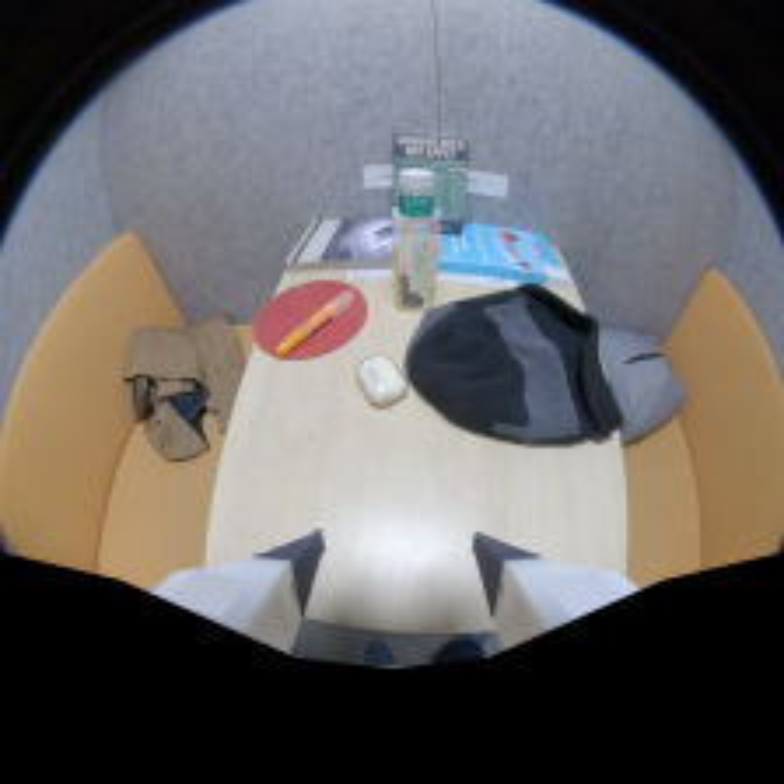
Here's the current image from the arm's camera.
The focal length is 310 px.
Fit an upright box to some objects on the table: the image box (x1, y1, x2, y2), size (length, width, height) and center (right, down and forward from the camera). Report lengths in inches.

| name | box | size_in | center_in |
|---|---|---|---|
| white earbud case | [357, 357, 406, 406] | [2.2, 1.7, 0.9] | [-0.5, -0.4, 13.5] |
| black and gray cap | [406, 284, 623, 444] | [9.6, 9.3, 2.0] | [5.7, -2.0, 13.8] |

